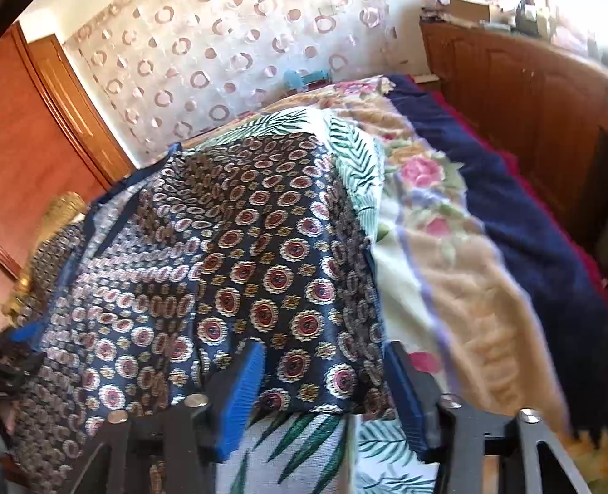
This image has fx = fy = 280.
> camera to the floral blanket at pixel (453, 248) longer than camera to the spot at (474, 425)?
[1] Yes
[2] No
1
> From the camera's viewpoint, is the spot at (424, 459) closer in than the navy blanket at pixel (542, 248)?
[1] Yes
[2] No
1
> what is distance of the spot at (195, 95) to the camera
[1] 259 cm
[2] 119 cm
[3] 381 cm
[4] 176 cm
4
> depth from camera for the spot at (139, 425)
[1] 11 cm
[2] 6 cm
2
> How far from the camera would you say the spot at (489, 291) is?
[1] 27 cm
[2] 38 cm
[3] 19 cm
[4] 54 cm
2
